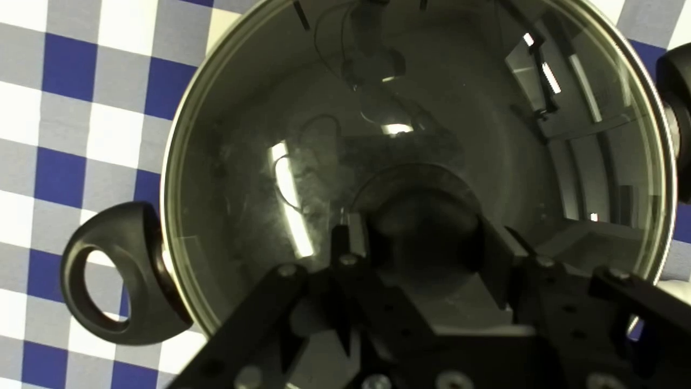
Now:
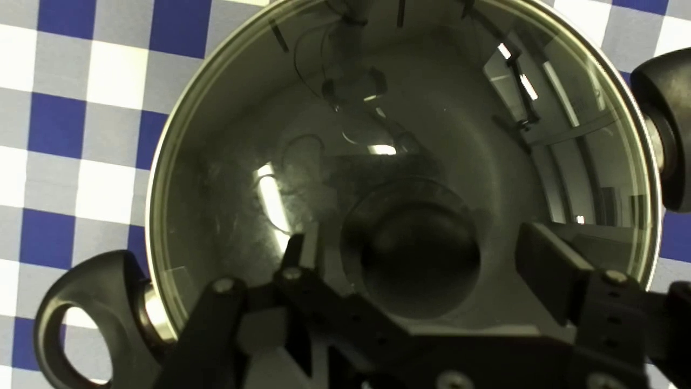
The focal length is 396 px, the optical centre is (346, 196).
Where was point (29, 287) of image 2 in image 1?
[43, 221]
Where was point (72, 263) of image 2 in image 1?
[83, 202]
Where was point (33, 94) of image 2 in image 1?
[47, 35]
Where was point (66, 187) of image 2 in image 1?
[78, 128]
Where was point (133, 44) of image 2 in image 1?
out of view
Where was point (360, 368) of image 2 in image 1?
on the gripper
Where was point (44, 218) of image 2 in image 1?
[57, 157]
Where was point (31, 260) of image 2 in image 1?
[44, 196]
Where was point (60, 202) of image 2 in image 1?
[72, 143]
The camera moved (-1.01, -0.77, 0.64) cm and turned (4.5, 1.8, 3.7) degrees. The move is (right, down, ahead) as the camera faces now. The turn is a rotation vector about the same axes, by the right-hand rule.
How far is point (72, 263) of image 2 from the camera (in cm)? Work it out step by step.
In image 1: (83, 202)
Lens distortion: small
Corrected for the turn = (83, 202) rotated by (-4.5, -1.8, -3.7) degrees = (65, 252)
Disparity in y = 252 − 263 = -11 px
Pixels from centre = 252 − 196 = 56 px
Depth = (focal length × move down − pixels from centre × move ahead) ÷ disparity = (396 × (-0.77) − 56 × 0.64) ÷ (-11) = (-304.92 − 35.84) ÷ (-11) = -340.76 ÷ (-11) = 31.0 cm
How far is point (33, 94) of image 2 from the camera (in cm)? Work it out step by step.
In image 1: (47, 35)
Lens distortion: small
Corrected for the turn = (47, 35) rotated by (-4.5, -1.8, -3.7) degrees = (27, 86)
Disparity in y = 86 − 94 = -8 px, too small to triangulate
Estimated depth ≈ 29.0 cm
